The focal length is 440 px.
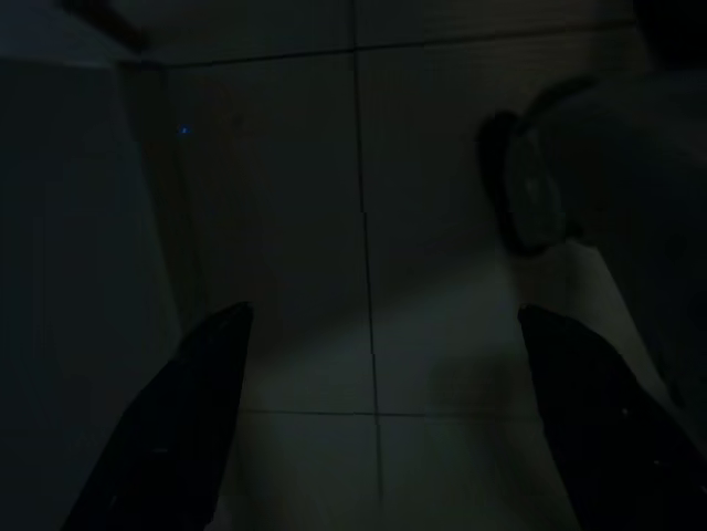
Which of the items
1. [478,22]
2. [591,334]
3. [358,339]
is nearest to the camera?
[591,334]

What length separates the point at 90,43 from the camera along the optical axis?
459mm

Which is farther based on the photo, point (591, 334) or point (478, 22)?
point (478, 22)

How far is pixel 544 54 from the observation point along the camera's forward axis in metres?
0.512

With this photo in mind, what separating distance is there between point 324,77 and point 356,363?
0.435m

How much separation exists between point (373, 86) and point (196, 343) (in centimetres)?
52.4

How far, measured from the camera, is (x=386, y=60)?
1.765 ft

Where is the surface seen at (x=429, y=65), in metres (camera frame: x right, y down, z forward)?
(0.089, -0.246, 0.535)

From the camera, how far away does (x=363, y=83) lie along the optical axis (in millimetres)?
552

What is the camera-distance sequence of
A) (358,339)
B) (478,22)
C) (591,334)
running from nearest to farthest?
(591,334) → (478,22) → (358,339)

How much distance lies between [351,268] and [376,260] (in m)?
0.038

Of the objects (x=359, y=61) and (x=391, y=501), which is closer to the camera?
(x=359, y=61)

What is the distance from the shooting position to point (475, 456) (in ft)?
2.637

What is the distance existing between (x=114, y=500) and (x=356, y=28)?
0.567 m

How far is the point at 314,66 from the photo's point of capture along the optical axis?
54.9 cm

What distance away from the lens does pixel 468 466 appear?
32.07 inches

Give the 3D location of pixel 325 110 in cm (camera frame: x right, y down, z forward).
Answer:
(-3.9, -20.5, 57.2)

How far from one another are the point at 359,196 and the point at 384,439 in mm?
453

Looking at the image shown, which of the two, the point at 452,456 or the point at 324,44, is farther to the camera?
the point at 452,456

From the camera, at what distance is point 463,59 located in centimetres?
52.8

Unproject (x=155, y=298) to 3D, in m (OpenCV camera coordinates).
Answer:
(-0.266, 0.039, 0.585)

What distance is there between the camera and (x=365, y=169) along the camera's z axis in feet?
1.954

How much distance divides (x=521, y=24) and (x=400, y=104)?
0.534 ft
